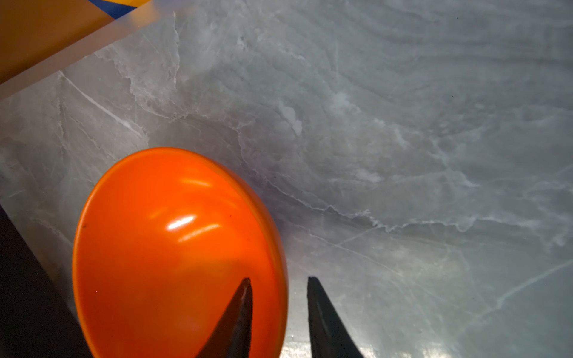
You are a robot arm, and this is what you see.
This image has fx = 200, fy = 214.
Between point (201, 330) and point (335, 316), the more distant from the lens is point (201, 330).
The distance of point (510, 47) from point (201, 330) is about 21 centimetres.
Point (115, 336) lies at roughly 10 centimetres from the camera.
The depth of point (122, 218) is 11 centimetres.
